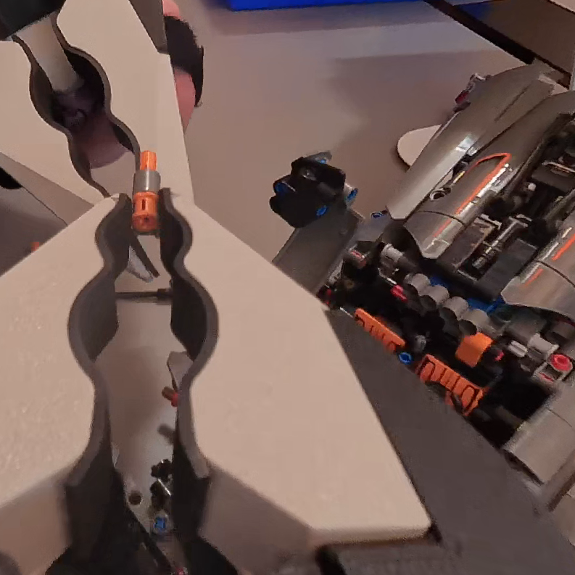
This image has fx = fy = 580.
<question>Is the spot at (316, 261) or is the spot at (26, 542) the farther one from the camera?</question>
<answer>The spot at (316, 261)</answer>
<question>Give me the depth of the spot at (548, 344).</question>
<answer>Around 24.6 cm</answer>
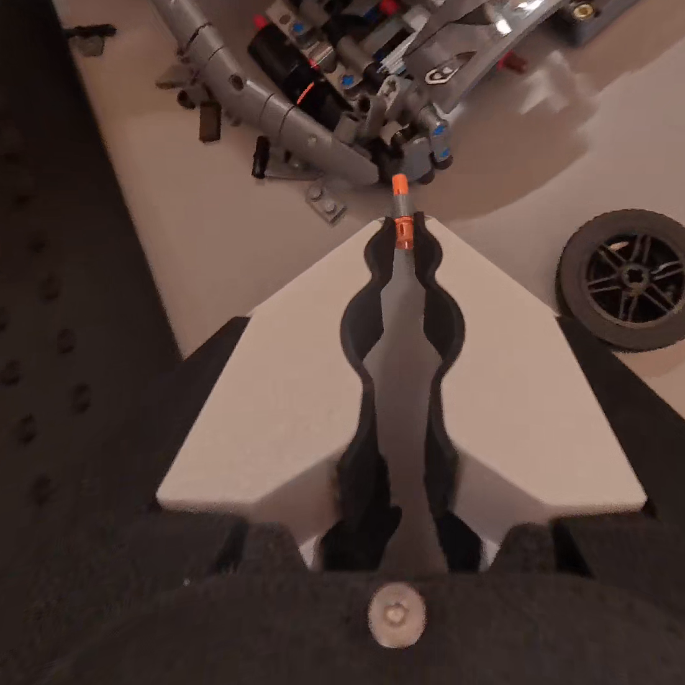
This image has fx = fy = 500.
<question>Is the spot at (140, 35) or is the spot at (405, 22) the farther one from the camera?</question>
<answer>The spot at (140, 35)</answer>
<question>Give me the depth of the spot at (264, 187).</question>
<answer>Around 19.4 cm</answer>
